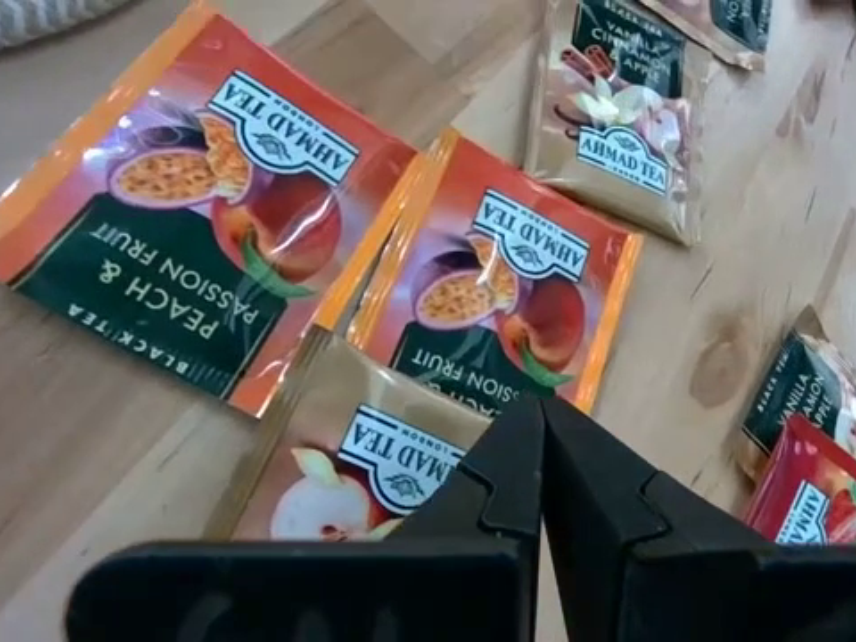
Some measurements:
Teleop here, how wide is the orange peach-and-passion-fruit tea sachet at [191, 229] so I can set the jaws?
6 centimetres.

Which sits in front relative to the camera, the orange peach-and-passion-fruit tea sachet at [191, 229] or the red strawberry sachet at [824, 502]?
The orange peach-and-passion-fruit tea sachet.

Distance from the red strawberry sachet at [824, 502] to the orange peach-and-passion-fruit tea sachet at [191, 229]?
18 centimetres.

